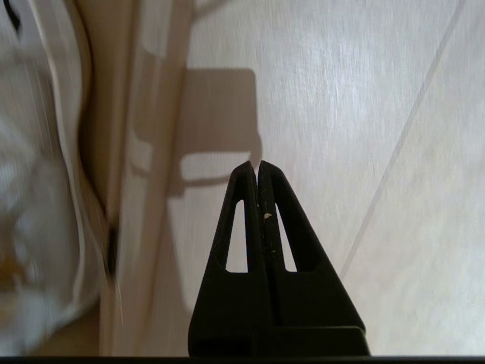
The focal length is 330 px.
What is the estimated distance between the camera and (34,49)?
15.5 cm

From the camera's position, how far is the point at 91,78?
0.161 m

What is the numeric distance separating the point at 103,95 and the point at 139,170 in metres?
0.044

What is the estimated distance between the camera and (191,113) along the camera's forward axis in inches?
6.95

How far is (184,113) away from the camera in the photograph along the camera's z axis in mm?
175

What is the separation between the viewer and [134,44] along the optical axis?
6.20 inches

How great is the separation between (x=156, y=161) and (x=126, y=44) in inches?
2.41

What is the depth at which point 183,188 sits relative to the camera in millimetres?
194

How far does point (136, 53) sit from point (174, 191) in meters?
0.079

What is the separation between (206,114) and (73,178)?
8.2 centimetres

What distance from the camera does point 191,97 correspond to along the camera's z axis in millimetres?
174

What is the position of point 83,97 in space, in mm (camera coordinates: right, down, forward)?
(-81, -43, 162)

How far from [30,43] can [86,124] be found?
0.045 meters

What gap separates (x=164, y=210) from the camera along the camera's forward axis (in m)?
0.200

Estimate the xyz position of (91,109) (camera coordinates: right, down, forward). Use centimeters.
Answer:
(-7.8, -3.8, 16.5)

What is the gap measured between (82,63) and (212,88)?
6.6 cm

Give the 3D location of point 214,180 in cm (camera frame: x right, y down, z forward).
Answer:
(-1.7, -0.1, 19.3)

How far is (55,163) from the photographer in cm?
17.4
